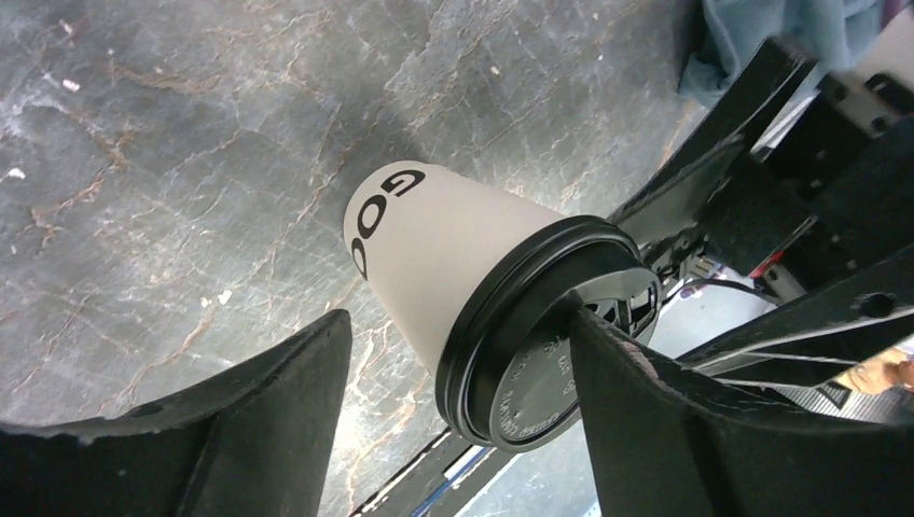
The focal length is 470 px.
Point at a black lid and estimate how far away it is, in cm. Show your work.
Pixel: (506, 395)
Edges: (462, 434), (620, 232)
Apparent size = √((620 - 462)² + (434 - 232)²) = 256 px
Physical size ≈ 8.1 cm
Distance from the camera = focal length × physical size / apparent size = 470 × 8.1 / 256 = 14.9 cm
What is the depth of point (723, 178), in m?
0.218
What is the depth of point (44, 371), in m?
0.169
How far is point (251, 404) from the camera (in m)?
0.078
